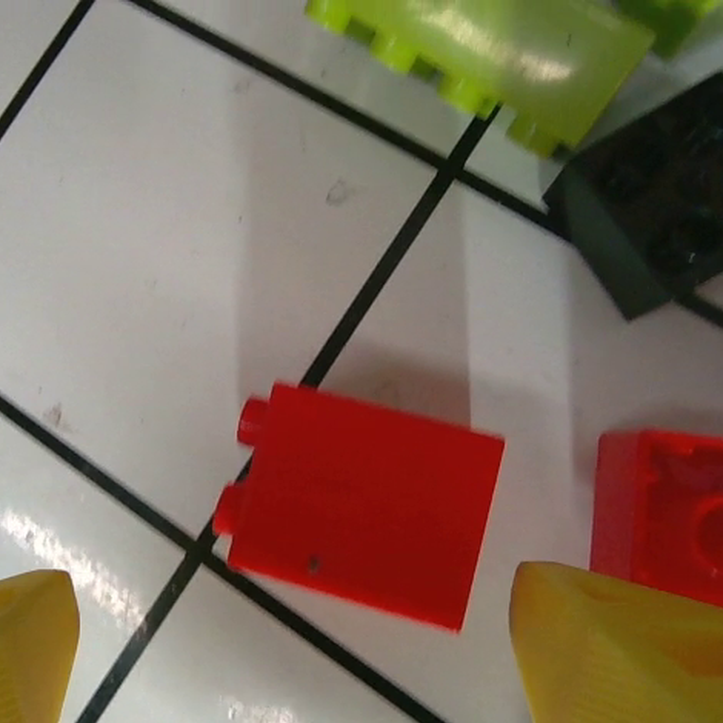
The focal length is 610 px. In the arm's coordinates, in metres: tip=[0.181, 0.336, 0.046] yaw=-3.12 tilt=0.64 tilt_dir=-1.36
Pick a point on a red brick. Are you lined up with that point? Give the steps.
Red brick: at (362, 500)
Going straight down, the gripper lands at: (301, 583)
Error right in the image: about 0.011 m
Error up in the image: about 0.014 m
Image right, in the arm's axes = (cos(yaw), sin(yaw)) = (cos(-3.12), sin(-3.12)) = (-1.000, -0.022)
Image up, in the arm's axes = (-sin(yaw), cos(yaw)) = (0.022, -1.000)
Move = error right * image right + error up * image up = 0.011 * (-1.000, -0.022) + 0.014 * (0.022, -1.000) = (-0.011, -0.014) m
Target = tip + move = (0.181, 0.336) + (-0.011, -0.014) = (0.170, 0.322) m
Length of the move = sqrt((-0.011)^2 + (-0.014)^2) = 0.018 m
Lined up (within 0.02 m)? 0.018 < 0.02, so yes
